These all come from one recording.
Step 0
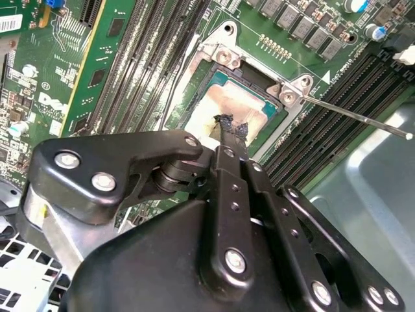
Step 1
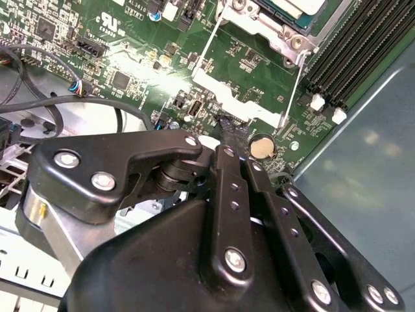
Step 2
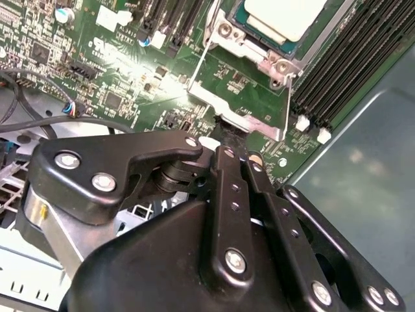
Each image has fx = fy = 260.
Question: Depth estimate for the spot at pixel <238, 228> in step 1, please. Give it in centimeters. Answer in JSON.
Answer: {"answer_cm": 7.4}

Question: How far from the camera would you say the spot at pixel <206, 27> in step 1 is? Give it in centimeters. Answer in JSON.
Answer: {"answer_cm": 17.2}

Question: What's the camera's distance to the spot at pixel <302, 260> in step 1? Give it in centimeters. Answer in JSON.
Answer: {"answer_cm": 7.4}

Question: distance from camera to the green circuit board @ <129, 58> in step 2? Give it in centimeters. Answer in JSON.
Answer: {"answer_cm": 18.3}

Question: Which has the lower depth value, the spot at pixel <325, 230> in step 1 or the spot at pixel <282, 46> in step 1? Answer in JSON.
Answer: {"answer": "spot at pixel <325, 230> in step 1"}

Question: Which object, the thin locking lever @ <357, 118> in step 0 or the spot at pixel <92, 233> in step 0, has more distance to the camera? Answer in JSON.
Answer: {"answer": "thin locking lever @ <357, 118> in step 0"}

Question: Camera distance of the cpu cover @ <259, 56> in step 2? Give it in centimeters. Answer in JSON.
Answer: {"answer_cm": 17.3}

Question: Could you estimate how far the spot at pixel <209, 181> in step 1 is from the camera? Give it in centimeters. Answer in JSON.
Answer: {"answer_cm": 10.6}

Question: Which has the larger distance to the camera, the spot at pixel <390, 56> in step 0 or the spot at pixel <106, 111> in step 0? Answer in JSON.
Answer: {"answer": "spot at pixel <106, 111> in step 0"}

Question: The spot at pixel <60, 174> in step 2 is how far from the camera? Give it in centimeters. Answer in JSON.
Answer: {"answer_cm": 6.5}

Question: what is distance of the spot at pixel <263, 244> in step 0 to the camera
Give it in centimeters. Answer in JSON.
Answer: {"answer_cm": 8.3}

